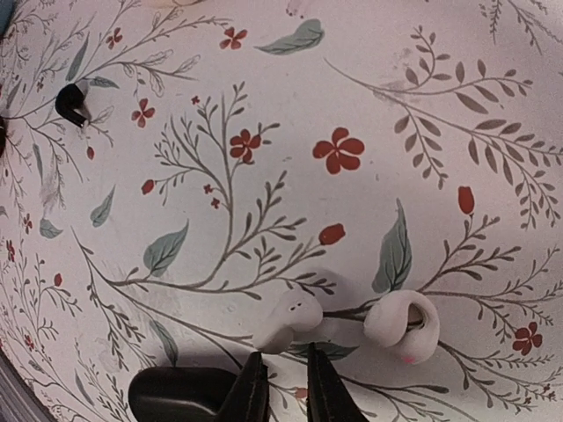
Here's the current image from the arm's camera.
L/R offset to the black stemmed plastic earbud @ (69,100) from the tips? 0.123 m to the left
How far in front of the end effector tip, along its axis, is the black stemmed plastic earbud @ (69,100)? ~0.085 m
